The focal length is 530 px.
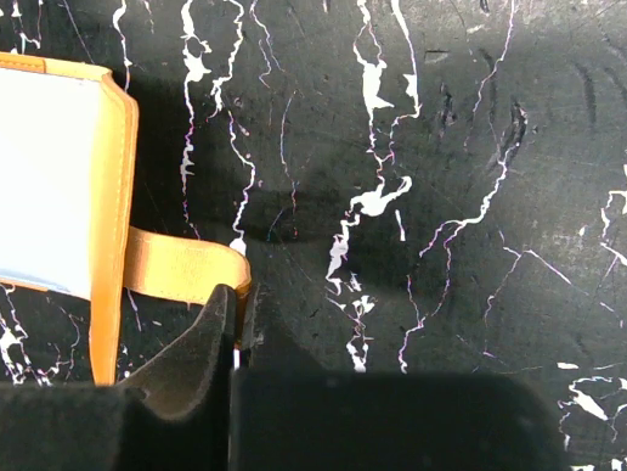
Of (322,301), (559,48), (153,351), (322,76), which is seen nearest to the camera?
(559,48)

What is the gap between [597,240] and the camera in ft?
0.564

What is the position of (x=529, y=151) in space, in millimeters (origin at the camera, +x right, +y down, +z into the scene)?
(67, -26, 169)

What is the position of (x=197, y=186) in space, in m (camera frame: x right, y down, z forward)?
(-0.046, -0.019, 0.204)

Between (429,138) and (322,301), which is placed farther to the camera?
(322,301)

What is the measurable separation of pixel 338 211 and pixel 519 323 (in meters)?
0.073

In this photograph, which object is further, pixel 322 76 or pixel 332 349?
pixel 332 349

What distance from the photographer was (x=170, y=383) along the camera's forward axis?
0.253 feet

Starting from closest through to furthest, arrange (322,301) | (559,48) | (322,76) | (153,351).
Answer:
(559,48), (322,76), (322,301), (153,351)

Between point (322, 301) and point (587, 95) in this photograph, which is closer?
point (587, 95)

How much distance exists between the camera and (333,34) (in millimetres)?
174

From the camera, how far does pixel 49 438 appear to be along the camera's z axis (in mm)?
30

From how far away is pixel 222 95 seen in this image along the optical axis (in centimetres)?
19.0

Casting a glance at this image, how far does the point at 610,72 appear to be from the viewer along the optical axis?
6.19 inches

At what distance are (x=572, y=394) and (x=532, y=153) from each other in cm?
8.6

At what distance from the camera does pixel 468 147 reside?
174 millimetres

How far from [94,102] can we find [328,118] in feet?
0.296

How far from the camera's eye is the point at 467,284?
18.7cm

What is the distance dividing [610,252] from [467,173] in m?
0.050

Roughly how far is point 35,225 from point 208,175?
0.080 metres

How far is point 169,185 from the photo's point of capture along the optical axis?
0.207 metres

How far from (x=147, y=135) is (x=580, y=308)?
16.7 cm

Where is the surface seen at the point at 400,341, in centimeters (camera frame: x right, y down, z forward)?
(3.2, 4.0, 20.1)
